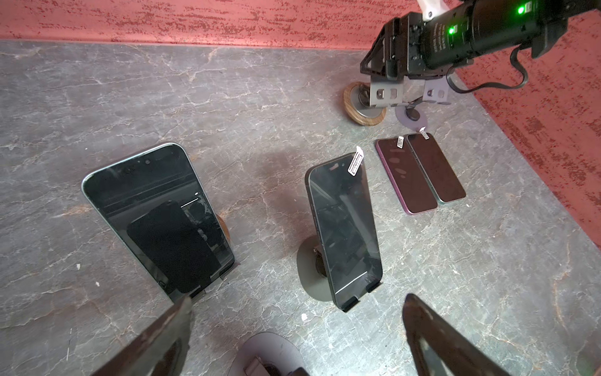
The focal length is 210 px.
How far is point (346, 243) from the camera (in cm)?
21.9
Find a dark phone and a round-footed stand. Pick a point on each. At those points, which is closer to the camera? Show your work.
Dark phone: at (410, 183), depth: about 38.9 cm
Round-footed stand: at (310, 261), depth: about 29.3 cm
Depths: 29.3 < 38.9
Closer: round-footed stand
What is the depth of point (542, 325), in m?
0.333
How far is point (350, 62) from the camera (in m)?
0.530
